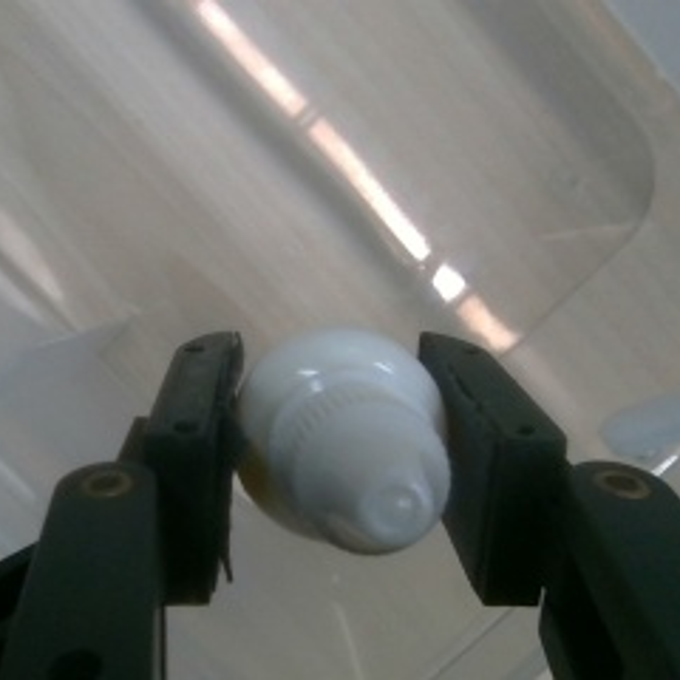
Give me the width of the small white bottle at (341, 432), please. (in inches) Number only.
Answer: 1.1
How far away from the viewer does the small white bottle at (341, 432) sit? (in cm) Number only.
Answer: 7.3
